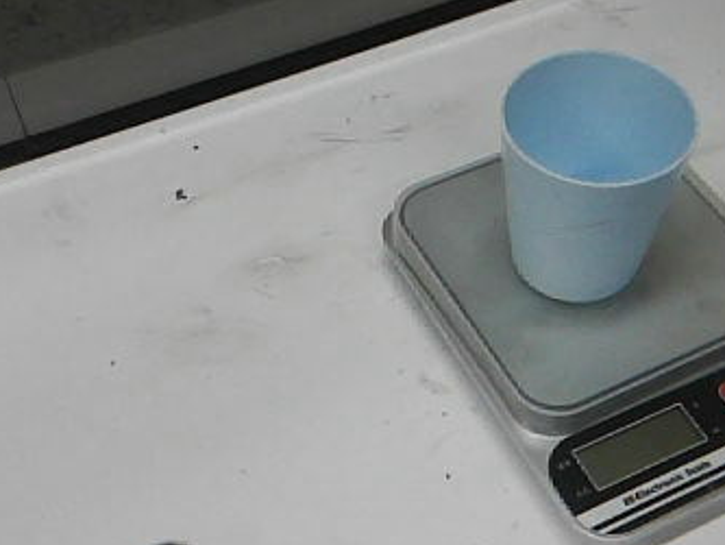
Q1. Grasp planning: width of the cup near [599, 125]? I need it in inches.
A1. 2.7 in

Q2. Please tell me how long the cup near [599, 125] is. I need it in inches.
A2. 3.9 in

